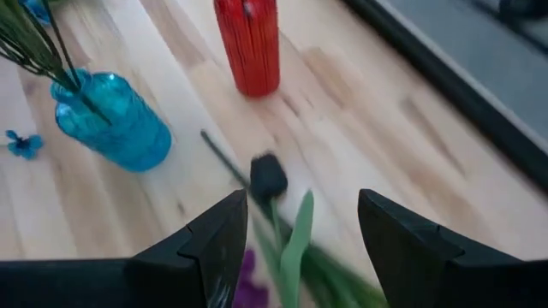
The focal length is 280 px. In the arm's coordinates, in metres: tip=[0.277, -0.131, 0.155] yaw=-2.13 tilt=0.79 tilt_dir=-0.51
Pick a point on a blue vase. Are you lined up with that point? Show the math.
Blue vase: pixel (112, 128)
Spot straight below the gripper: (299, 245)
Gap right in the picture ≈ -0.146 m
Gap up in the picture ≈ 0.081 m
Picture right, in the arm's axes = (cos(yaw), sin(yaw)) = (cos(-2.13), sin(-2.13)) = (-0.531, -0.848)
Picture up, in the arm's axes = (-sin(yaw), cos(yaw)) = (0.848, -0.531)
Move = gap right · picture right + gap up · picture up = -0.146 · (-0.531, -0.848) + 0.081 · (0.848, -0.531) = (0.146, 0.081) m
Target = tip + move = (0.277, -0.131) + (0.146, 0.081) = (0.423, -0.050) m
Distance to move = √(0.146² + 0.081²) = 0.167 m
Lined up (within 0.02 m)? 0.167 ≥ 0.02, so no
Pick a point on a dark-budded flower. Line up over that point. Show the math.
Dark-budded flower: pixel (267, 176)
Spot straight below the gripper: (299, 245)
Gap right in the picture ≈ -0.027 m
Gap up in the picture ≈ 0.058 m
Picture right, in the arm's axes = (cos(yaw), sin(yaw)) = (cos(-2.13), sin(-2.13)) = (-0.531, -0.848)
Picture up, in the arm's axes = (-sin(yaw), cos(yaw)) = (0.848, -0.531)
Move = gap right · picture right + gap up · picture up = -0.027 · (-0.531, -0.848) + 0.058 · (0.848, -0.531) = (0.064, -0.008) m
Target = tip + move = (0.277, -0.131) + (0.064, -0.008) = (0.341, -0.139) m
Distance to move = √(0.064² + (-0.008)²) = 0.064 m
Lined up before moving (within 0.02 m)? 0.064 ≥ 0.02, so no
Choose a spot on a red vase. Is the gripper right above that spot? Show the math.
Red vase: pixel (248, 43)
Spot straight below the gripper: (299, 245)
Gap right in the picture ≈ -0.040 m
Gap up in the picture ≈ 0.165 m
Picture right, in the arm's axes = (cos(yaw), sin(yaw)) = (cos(-2.13), sin(-2.13)) = (-0.531, -0.848)
Picture up, in the arm's axes = (-sin(yaw), cos(yaw)) = (0.848, -0.531)
Move = gap right · picture right + gap up · picture up = -0.040 · (-0.531, -0.848) + 0.165 · (0.848, -0.531) = (0.161, -0.054) m
Target = tip + move = (0.277, -0.131) + (0.161, -0.054) = (0.438, -0.185) m
Distance to move = √(0.161² + (-0.054)²) = 0.170 m
Lined up (within 0.02 m)? 0.170 ≥ 0.02, so no
